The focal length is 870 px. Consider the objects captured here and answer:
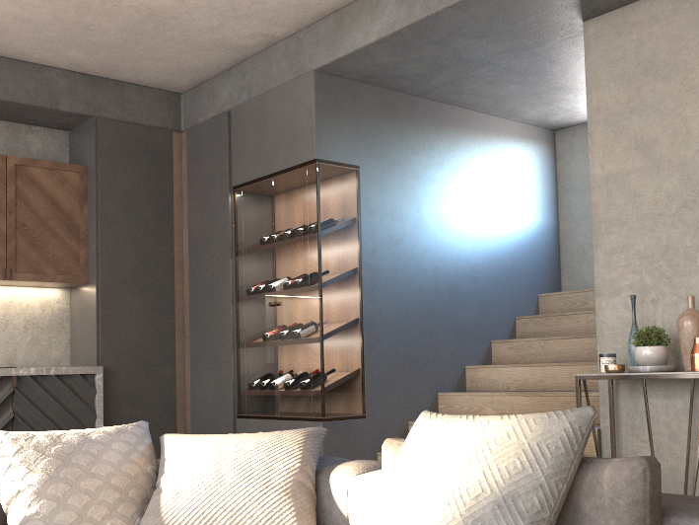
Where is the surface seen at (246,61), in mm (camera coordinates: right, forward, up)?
(-707, 6194, 1388)

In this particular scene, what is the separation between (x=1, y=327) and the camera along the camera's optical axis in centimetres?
635

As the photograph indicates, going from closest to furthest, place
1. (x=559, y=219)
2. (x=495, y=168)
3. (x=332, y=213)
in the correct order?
1. (x=332, y=213)
2. (x=495, y=168)
3. (x=559, y=219)

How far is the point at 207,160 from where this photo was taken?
652 cm

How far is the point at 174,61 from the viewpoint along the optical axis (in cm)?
624

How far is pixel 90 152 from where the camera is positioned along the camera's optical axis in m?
6.49

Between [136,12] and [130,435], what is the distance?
3491 millimetres

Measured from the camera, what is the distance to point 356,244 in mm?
5616

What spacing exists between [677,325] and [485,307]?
2320 millimetres

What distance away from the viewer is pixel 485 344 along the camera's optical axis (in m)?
6.26

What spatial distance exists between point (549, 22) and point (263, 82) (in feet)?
6.72

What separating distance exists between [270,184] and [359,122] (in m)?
0.72

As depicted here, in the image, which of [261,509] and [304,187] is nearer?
[261,509]

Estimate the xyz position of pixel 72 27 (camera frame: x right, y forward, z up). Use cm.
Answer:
(-172, 562, 146)

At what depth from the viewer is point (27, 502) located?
90.7 inches

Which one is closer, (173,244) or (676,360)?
(676,360)

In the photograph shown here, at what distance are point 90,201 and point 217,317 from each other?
1.25 meters

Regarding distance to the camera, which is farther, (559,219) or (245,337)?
(559,219)

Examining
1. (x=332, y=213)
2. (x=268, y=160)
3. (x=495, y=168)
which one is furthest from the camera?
(x=495, y=168)

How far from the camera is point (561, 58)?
541cm

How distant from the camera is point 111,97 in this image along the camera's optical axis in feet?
21.5

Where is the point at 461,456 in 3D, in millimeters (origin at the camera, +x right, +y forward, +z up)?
(235, 1796, -406)

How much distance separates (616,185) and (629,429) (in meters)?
1.29
